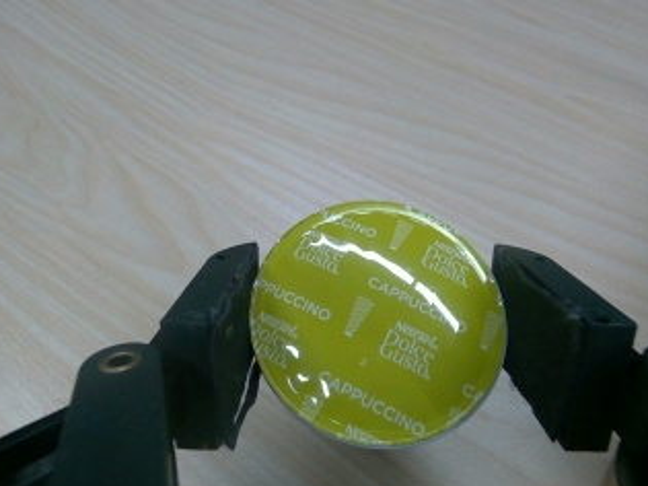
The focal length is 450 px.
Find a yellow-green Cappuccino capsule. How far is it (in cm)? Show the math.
Pixel: (377, 309)
Opposite edges: (252, 324), (505, 324)
Size in the image = 505 − 252 = 253 px
Actual size ≈ 4.5 cm
Depth = focal length × actual size ÷ size in the image = 450 × 4.5 ÷ 253 = 8.0 cm
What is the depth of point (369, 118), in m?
0.219
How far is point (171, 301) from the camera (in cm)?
16.5
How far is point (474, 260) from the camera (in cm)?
8.3
